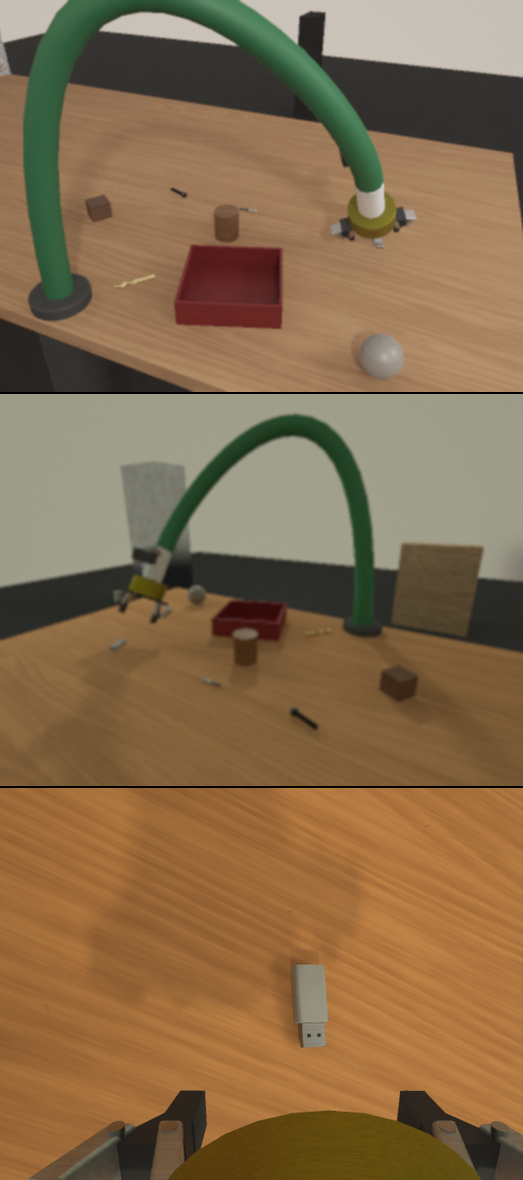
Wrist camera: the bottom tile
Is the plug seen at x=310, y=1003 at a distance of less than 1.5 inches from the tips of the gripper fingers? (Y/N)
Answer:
N
